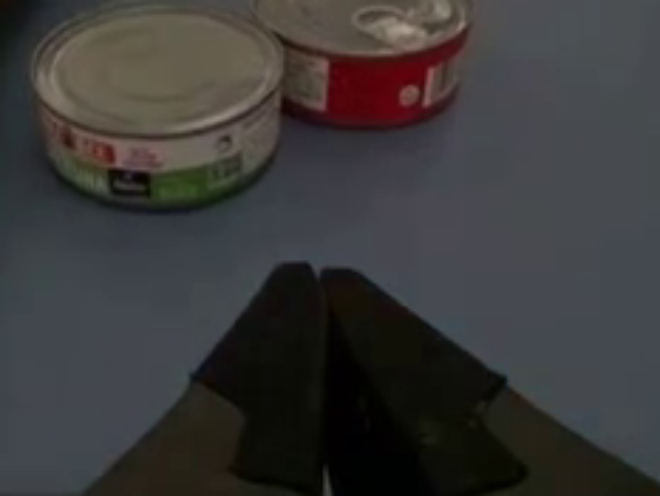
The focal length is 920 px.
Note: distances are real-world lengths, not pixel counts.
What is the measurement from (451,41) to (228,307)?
12.9cm

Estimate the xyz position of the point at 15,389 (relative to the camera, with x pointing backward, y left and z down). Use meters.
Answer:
(-0.239, 0.083, 0.037)

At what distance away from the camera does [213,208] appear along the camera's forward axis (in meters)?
0.29

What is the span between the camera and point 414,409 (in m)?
0.07

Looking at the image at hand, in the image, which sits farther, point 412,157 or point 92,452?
point 412,157

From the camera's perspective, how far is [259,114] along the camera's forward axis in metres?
0.29

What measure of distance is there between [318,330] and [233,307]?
181 millimetres

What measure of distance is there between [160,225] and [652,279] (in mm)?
151

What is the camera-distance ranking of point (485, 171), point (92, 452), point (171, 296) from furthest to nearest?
point (485, 171)
point (171, 296)
point (92, 452)

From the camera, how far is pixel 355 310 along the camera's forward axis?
0.306 ft

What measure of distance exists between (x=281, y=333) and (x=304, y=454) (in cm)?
2.3

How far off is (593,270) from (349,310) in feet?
0.68

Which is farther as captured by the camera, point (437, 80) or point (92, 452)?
point (437, 80)

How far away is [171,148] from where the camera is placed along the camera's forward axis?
0.914ft

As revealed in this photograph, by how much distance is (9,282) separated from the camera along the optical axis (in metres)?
0.27

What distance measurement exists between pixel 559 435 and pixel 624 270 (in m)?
0.23

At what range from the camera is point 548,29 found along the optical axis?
0.39m

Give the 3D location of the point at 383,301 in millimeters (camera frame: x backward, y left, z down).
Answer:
(-97, -5, 5)

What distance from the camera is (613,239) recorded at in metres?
0.30

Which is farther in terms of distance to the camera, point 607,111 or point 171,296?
point 607,111

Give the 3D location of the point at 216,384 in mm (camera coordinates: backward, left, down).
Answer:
(-75, 9, 11)

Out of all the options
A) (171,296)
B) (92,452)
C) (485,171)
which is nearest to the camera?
(92,452)

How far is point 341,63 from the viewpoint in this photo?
0.31 m
